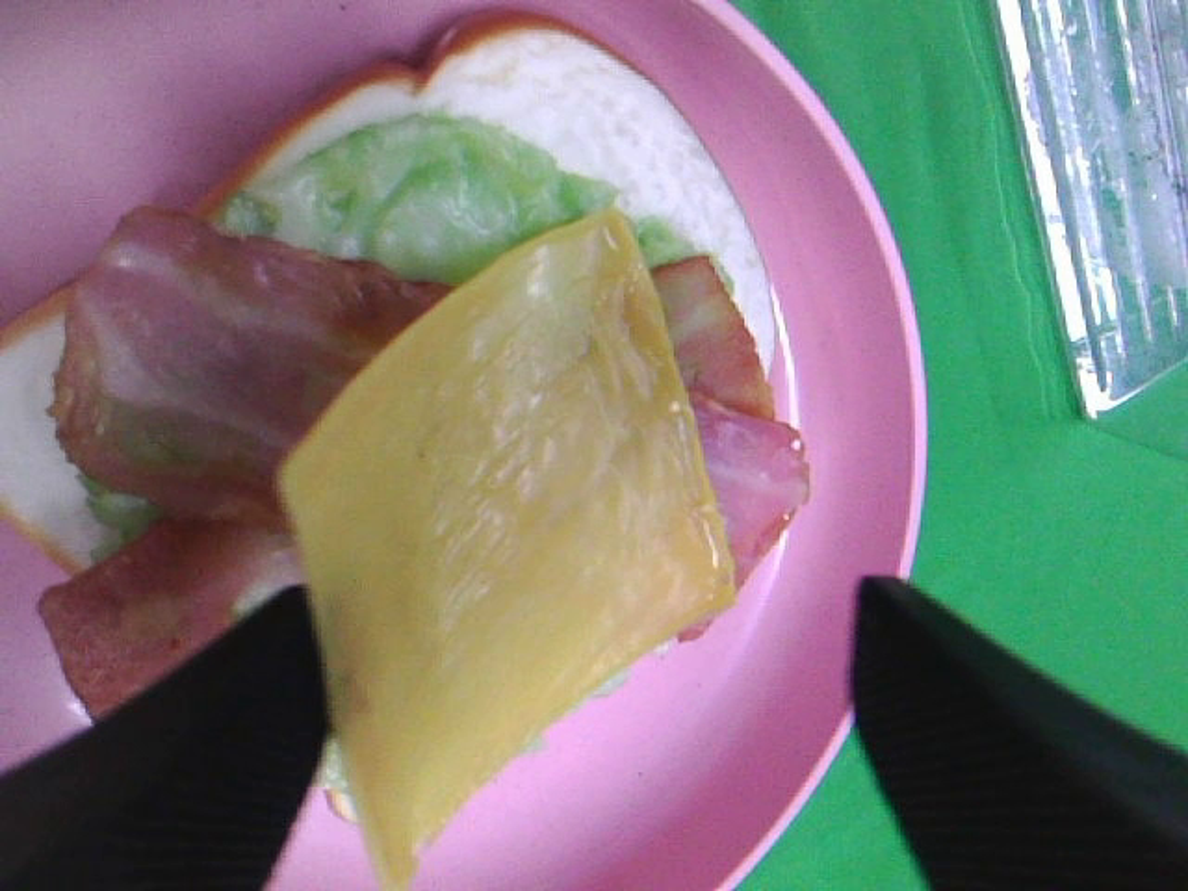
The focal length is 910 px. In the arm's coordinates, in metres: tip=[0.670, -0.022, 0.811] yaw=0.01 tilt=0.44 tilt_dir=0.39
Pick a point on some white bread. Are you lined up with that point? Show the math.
White bread: at (585, 114)
Spot straight below the gripper: (517, 572)
Gap right in the image ≈ 0.022 m
Gap up in the image ≈ 0.073 m
Image right, in the arm's axes = (cos(yaw), sin(yaw)) = (cos(0.01), sin(0.01)) = (1.000, 0.010)
Image up, in the arm's axes = (-sin(yaw), cos(yaw)) = (-0.010, 1.000)
Move = gap right * image right + gap up * image up = 0.022 * (1.000, 0.010) + 0.073 * (-0.010, 1.000) = (0.021, 0.073) m
New position = tip + move = (0.670, -0.022) + (0.021, 0.073) = (0.691, 0.051) m
Length of the move = sqrt(0.021^2 + 0.073^2) = 0.076 m
Lined up (within 0.02 m)? 0.076 >= 0.02, so no
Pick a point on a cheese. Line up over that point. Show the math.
Cheese: at (513, 539)
Spot straight below the gripper: (517, 572)
Gap right in the image ≈ 0.000 m
Gap up in the image ≈ 0.006 m
Image right, in the arm's axes = (cos(yaw), sin(yaw)) = (cos(0.01), sin(0.01)) = (1.000, 0.010)
Image up, in the arm's axes = (-sin(yaw), cos(yaw)) = (-0.010, 1.000)
Move = gap right * image right + gap up * image up = 0.000 * (1.000, 0.010) + 0.006 * (-0.010, 1.000) = (0.000, 0.006) m
New position = tip + move = (0.670, -0.022) + (0.000, 0.006) = (0.670, -0.016) m
Length of the move = sqrt(0.000^2 + 0.006^2) = 0.006 m
Lined up to begin with (within 0.02 m)? 0.006 < 0.02, so yes
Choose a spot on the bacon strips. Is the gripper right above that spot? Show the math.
Bacon strips: at (205, 362)
Spot straight below the gripper: (517, 572)
Gap right in the image ≈ -0.043 m
Gap up in the image ≈ 0.033 m
Image right, in the arm's axes = (cos(yaw), sin(yaw)) = (cos(0.01), sin(0.01)) = (1.000, 0.010)
Image up, in the arm's axes = (-sin(yaw), cos(yaw)) = (-0.010, 1.000)
Move = gap right * image right + gap up * image up = -0.043 * (1.000, 0.010) + 0.033 * (-0.010, 1.000) = (-0.043, 0.033) m
New position = tip + move = (0.670, -0.022) + (-0.043, 0.033) = (0.627, 0.011) m
Length of the move = sqrt((-0.043)^2 + 0.033^2) = 0.054 m
Lined up (within 0.02 m)? 0.054 >= 0.02, so no
